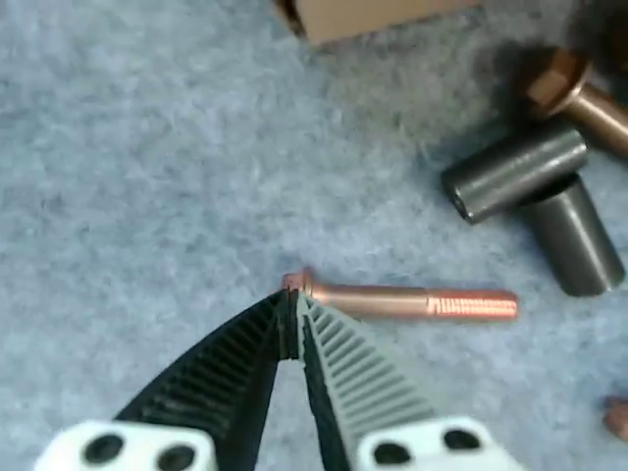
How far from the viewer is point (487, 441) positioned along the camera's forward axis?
74 millimetres

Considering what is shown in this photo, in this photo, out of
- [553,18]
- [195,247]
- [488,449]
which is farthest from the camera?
[195,247]

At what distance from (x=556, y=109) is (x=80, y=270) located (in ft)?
0.480

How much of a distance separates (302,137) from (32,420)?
14.4 cm

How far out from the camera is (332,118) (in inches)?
4.99

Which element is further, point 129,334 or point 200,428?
point 129,334

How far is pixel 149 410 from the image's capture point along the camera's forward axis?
0.082 metres

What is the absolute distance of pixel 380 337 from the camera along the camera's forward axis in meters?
0.148

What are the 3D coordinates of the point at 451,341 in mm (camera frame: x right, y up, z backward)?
(46, -36, -147)

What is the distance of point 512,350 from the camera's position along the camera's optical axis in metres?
0.148

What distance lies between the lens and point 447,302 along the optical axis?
0.138 metres

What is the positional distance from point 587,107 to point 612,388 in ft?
0.322

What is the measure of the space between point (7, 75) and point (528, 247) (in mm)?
162

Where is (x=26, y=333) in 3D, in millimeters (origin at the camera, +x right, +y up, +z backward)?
(-99, -34, -152)

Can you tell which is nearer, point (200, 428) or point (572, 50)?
point (200, 428)

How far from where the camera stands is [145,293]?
0.146 meters

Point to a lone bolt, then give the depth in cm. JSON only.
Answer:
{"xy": [412, 303], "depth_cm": 13.8}

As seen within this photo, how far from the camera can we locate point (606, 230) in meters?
0.134
